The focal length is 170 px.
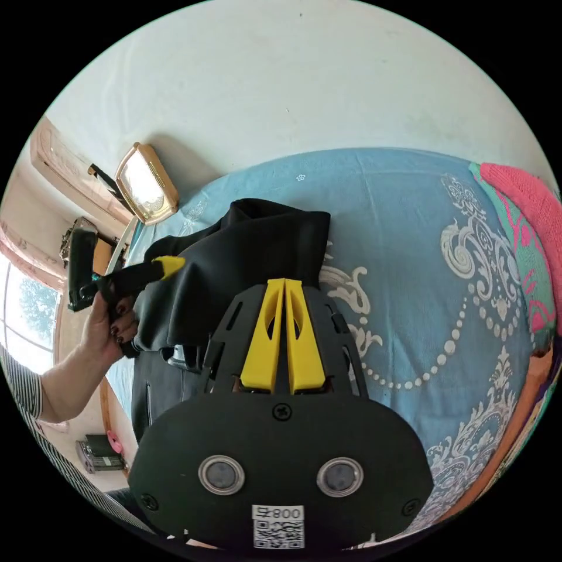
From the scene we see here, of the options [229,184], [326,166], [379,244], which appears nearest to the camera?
[379,244]

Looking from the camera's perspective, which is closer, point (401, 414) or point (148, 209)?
point (401, 414)

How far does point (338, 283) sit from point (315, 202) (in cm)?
23.6

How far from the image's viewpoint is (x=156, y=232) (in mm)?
823

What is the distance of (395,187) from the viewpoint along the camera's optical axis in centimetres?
33.0

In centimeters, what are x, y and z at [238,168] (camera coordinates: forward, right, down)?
(66.7, -22.3, -57.1)

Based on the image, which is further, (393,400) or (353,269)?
(353,269)

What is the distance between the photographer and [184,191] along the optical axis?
0.84 m

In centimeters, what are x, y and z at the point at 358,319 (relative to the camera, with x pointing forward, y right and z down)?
(28.5, 13.8, 6.2)

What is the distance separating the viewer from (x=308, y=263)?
30.9cm

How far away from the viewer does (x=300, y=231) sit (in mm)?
334

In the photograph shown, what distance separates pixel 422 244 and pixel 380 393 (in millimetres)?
309

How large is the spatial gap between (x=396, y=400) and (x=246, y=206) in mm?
532

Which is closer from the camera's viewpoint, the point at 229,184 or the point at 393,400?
the point at 393,400

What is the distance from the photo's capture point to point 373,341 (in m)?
0.26

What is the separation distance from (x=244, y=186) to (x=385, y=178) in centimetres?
49.6

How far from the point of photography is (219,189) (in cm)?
64.8

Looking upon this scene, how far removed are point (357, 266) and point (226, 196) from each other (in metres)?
0.58

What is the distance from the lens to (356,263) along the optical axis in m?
0.32

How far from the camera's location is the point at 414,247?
0.28m

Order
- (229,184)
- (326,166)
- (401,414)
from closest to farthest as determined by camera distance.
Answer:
(401,414) < (326,166) < (229,184)

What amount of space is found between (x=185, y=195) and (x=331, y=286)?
1.02m

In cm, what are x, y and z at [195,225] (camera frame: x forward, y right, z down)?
(61.9, -38.2, -25.9)
